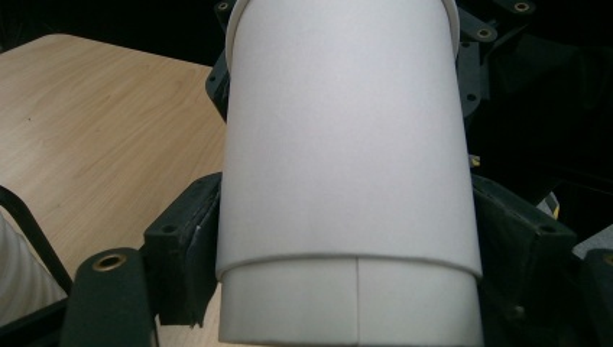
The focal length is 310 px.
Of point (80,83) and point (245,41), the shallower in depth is point (245,41).
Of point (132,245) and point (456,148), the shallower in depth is point (456,148).
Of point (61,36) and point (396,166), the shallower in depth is point (396,166).
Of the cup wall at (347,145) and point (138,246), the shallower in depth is the cup wall at (347,145).
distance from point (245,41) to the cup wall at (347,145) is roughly 43 millimeters
